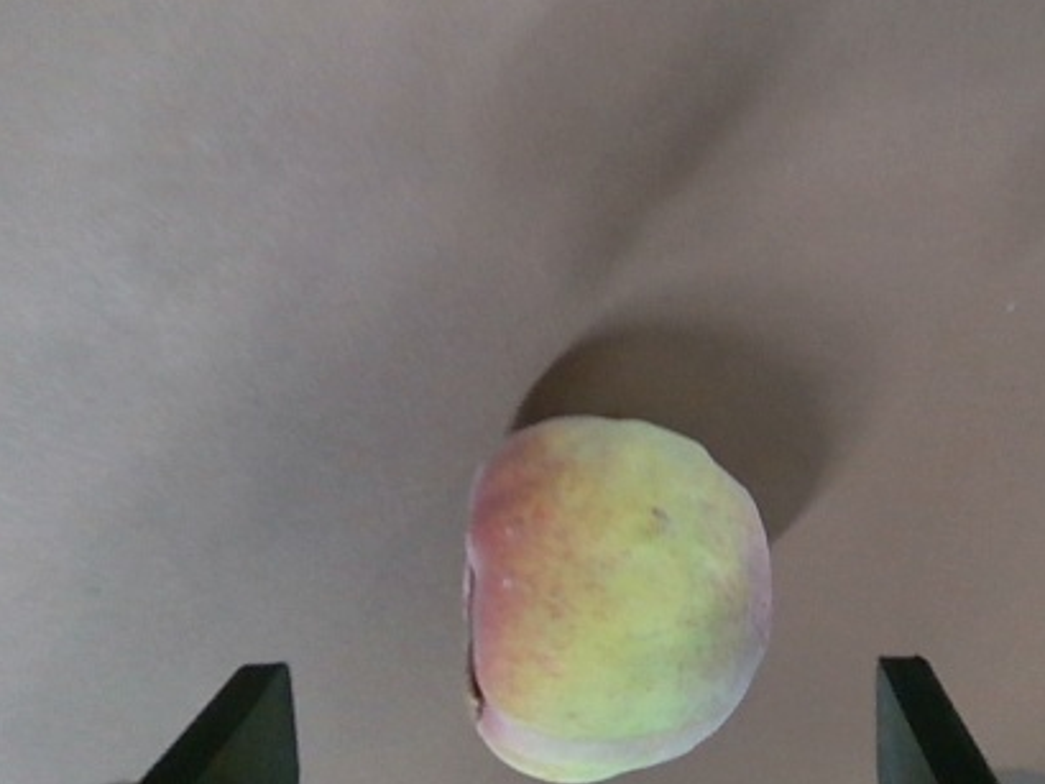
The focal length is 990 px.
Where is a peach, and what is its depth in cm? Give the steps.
Location: (614, 598)
Endpoints: (617, 420), (617, 775)
Span in pixels = 775 - 420 = 355 px
Actual span: about 7.6 cm
Depth = focal length * actual span / span in pixels = 990 * 7.6 / 355 = 21.2 cm
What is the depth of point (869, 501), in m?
0.266
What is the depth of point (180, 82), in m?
0.207
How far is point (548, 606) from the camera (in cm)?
20.2
